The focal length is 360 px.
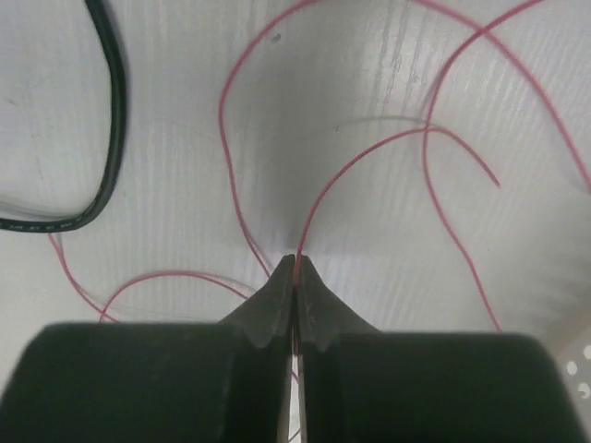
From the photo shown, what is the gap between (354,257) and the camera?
15.8 cm

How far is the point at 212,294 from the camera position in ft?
0.564

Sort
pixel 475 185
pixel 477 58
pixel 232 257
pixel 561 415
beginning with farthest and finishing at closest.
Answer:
pixel 232 257 > pixel 475 185 > pixel 477 58 > pixel 561 415

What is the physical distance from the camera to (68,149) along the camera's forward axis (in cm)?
13.8

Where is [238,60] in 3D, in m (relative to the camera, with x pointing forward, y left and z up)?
(0.120, 0.019, 0.056)

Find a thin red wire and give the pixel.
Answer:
(354, 161)

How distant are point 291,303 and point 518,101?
0.341 ft

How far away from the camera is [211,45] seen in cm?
11.8

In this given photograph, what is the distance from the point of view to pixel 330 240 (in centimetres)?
15.4

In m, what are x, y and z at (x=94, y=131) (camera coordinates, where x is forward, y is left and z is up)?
(0.134, 0.076, 0.036)

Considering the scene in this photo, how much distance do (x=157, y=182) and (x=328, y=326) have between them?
98 millimetres

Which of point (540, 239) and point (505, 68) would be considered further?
point (540, 239)

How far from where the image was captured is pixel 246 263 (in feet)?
0.531

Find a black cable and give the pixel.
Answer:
(115, 92)

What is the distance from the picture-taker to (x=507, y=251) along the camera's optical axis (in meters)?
0.153

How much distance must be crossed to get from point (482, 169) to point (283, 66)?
0.083 m

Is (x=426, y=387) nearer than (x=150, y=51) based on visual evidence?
Yes

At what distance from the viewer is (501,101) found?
12.3 cm

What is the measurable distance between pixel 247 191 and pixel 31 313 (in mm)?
137
